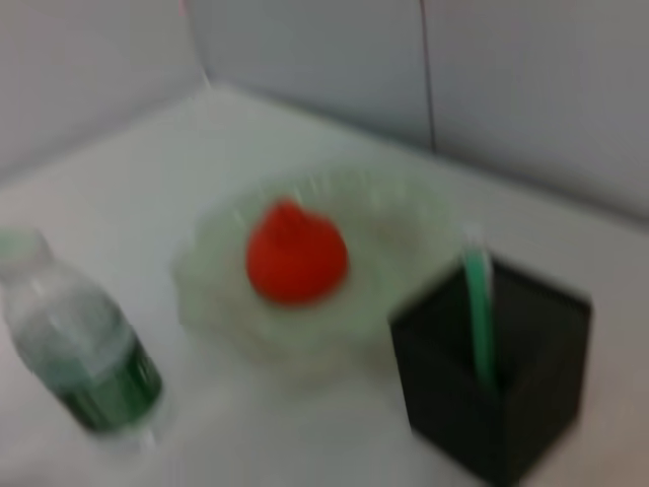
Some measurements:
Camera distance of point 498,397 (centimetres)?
approx. 28.6 cm
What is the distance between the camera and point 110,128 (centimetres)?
approx. 78.9 cm
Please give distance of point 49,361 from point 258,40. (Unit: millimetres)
approx. 537 mm
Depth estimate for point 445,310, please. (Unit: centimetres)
approx. 32.6 cm
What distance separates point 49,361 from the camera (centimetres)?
approx. 35.0 cm
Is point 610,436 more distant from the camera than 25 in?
nope
